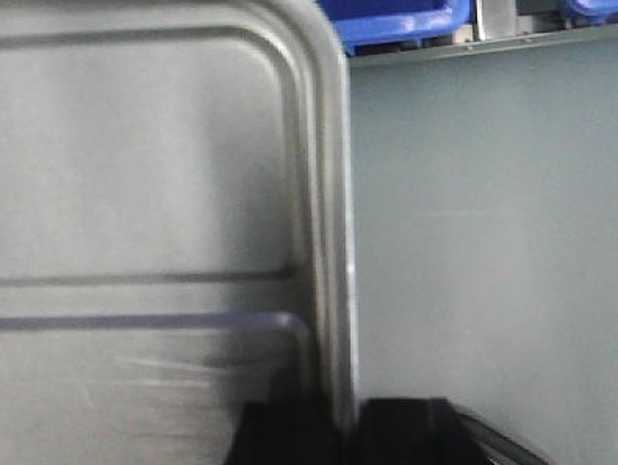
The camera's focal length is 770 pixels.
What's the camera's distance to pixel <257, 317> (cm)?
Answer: 12.8 centimeters
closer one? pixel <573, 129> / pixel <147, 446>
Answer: Pixel <147, 446>
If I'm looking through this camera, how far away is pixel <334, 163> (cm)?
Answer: 11.6 centimeters
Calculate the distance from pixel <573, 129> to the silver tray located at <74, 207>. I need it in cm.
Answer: 89.7 centimeters
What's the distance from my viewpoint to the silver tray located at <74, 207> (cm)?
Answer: 12.7 centimeters
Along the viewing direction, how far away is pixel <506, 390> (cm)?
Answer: 97.6 centimeters
